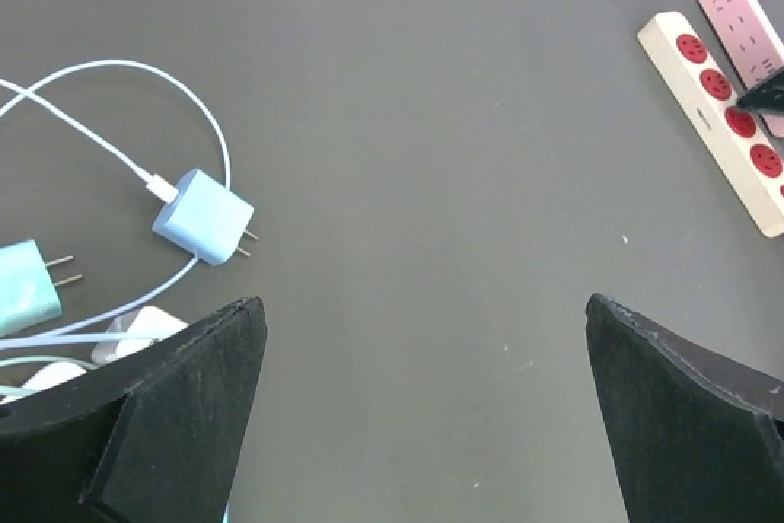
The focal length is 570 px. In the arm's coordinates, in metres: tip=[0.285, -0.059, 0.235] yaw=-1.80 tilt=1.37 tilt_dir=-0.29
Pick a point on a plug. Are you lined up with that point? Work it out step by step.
Plug: at (2, 290)
Going straight down, the gripper lands at: (306, 436)
Offset right in the image ≈ -0.165 m
Offset up in the image ≈ 0.056 m
Image right, in the arm's axes = (cos(yaw), sin(yaw)) = (cos(-1.80), sin(-1.80)) = (-0.227, -0.974)
Image up, in the arm's axes = (-sin(yaw), cos(yaw)) = (0.974, -0.227)
Move = offset right · image right + offset up · image up = -0.165 · (-0.227, -0.974) + 0.056 · (0.974, -0.227) = (0.092, 0.148) m
New position = tip + move = (0.285, -0.059) + (0.092, 0.148) = (0.377, 0.089) m
Distance to move = √(0.092² + 0.148²) = 0.174 m
Lined up (within 0.02 m)? 0.174 ≥ 0.02, so no
